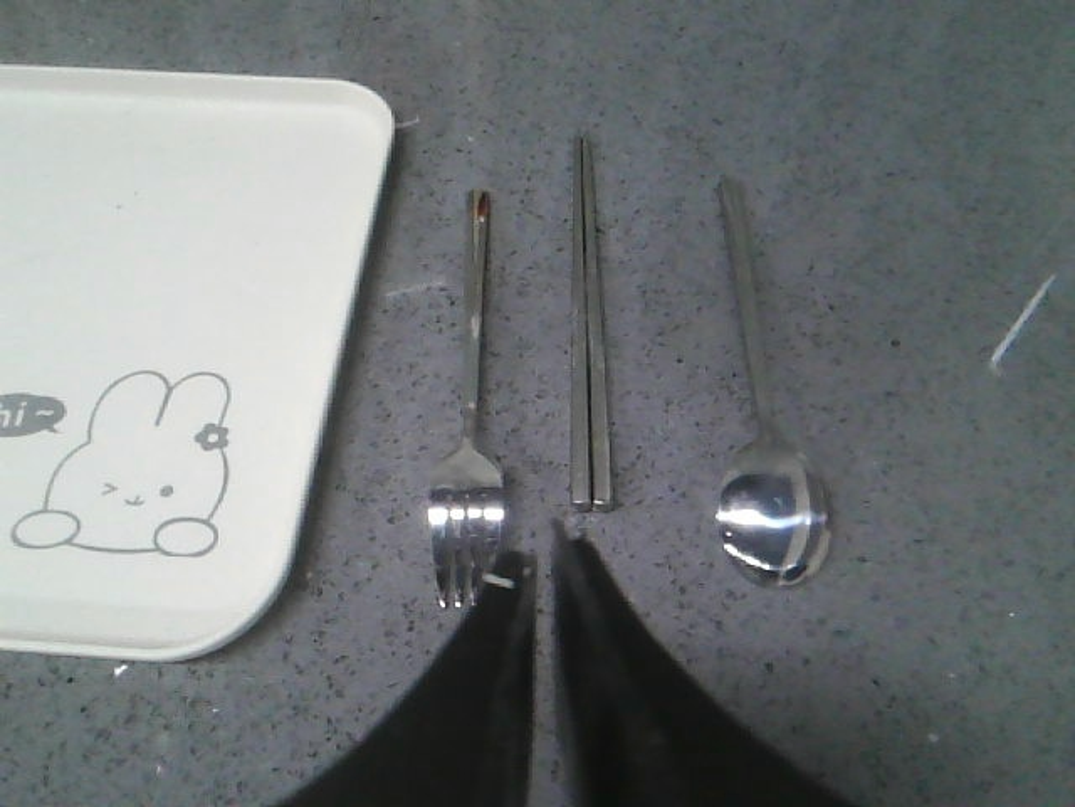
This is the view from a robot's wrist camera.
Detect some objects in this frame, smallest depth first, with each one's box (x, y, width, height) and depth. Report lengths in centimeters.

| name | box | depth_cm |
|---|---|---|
| silver metal spoon | [716, 177, 114, 410] | 27.6 |
| silver metal fork | [427, 190, 79, 419] | 27.6 |
| silver metal chopstick | [571, 138, 42, 373] | 28.2 |
| white plastic tray | [0, 67, 393, 594] | 34.0 |

